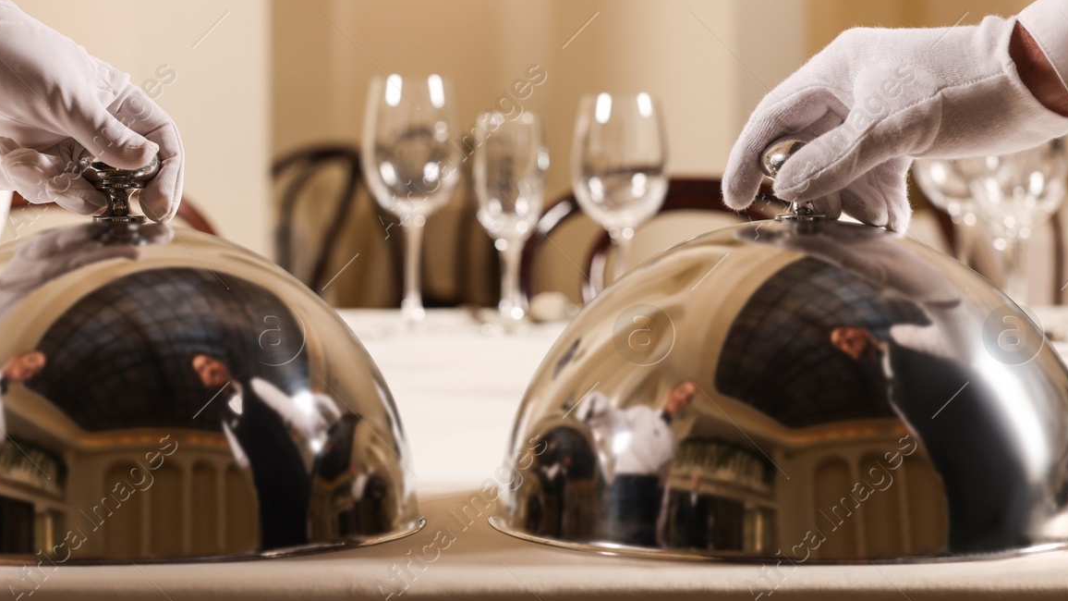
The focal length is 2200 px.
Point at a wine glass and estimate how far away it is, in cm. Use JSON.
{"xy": [412, 162], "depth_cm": 189.1}
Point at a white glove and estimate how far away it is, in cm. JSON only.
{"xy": [888, 117], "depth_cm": 100.5}
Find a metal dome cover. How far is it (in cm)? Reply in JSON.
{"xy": [114, 411], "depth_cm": 91.0}
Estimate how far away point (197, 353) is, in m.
0.928
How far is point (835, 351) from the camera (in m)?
0.923
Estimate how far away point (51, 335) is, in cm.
92.7
